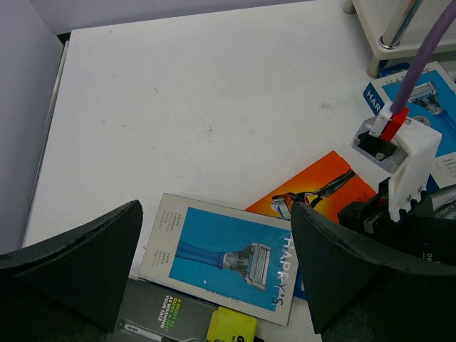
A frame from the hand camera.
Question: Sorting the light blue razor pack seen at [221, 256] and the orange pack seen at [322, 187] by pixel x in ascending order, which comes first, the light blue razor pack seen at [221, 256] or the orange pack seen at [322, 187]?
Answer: the light blue razor pack

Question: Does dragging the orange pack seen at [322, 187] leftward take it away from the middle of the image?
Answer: no

